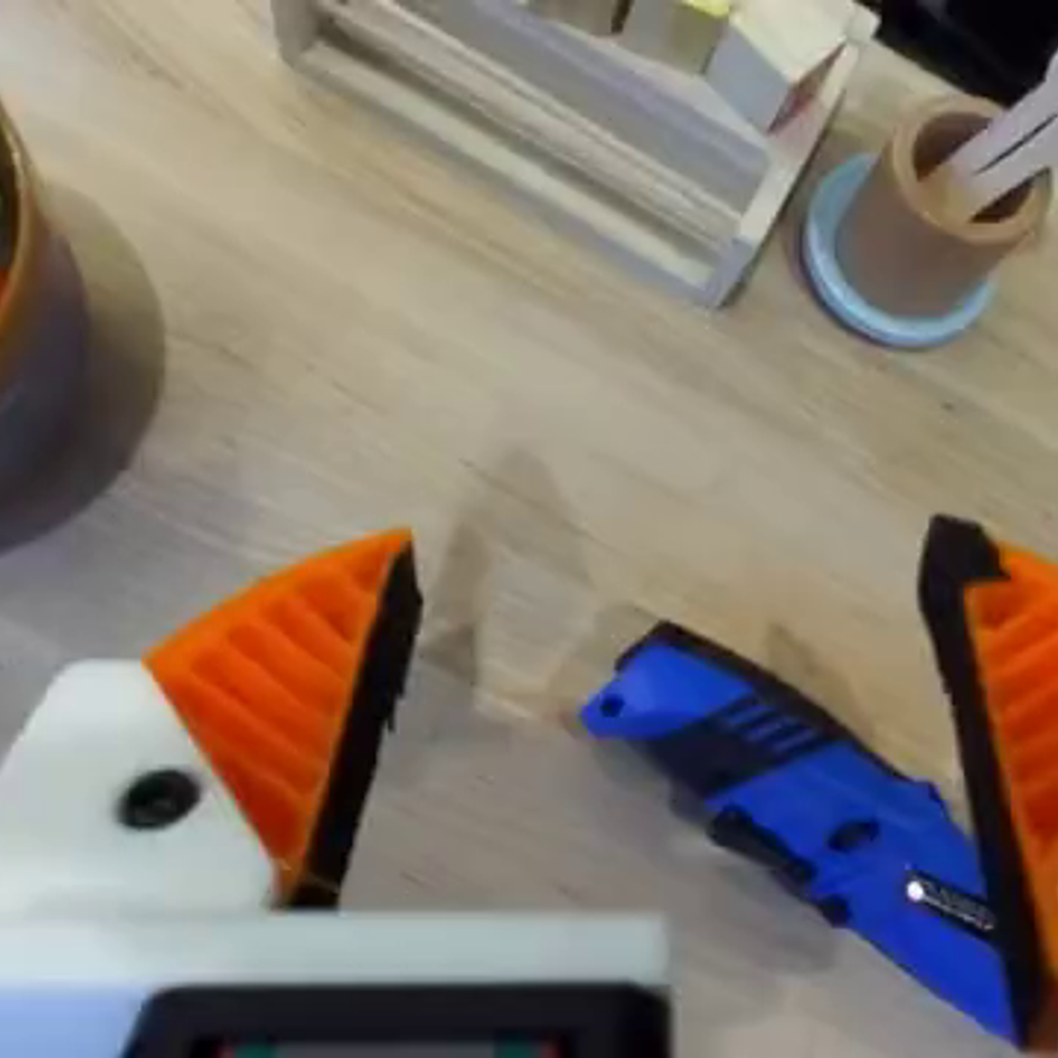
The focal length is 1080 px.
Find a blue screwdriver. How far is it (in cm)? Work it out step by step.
Location: (827, 809)
Endpoints: (790, 889), (880, 758)
Span in the image = sqrt((880 - 790)^2 + (889 - 758)^2) = 159 px
True span ≈ 4.9 cm
Distance from the camera = focal length * true span / span in the image = 1080 * 4.9 / 159 = 33.3 cm
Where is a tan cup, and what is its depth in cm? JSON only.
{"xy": [953, 180], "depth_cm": 37.0}
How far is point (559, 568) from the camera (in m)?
0.37
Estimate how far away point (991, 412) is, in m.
0.42
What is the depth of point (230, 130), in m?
0.38
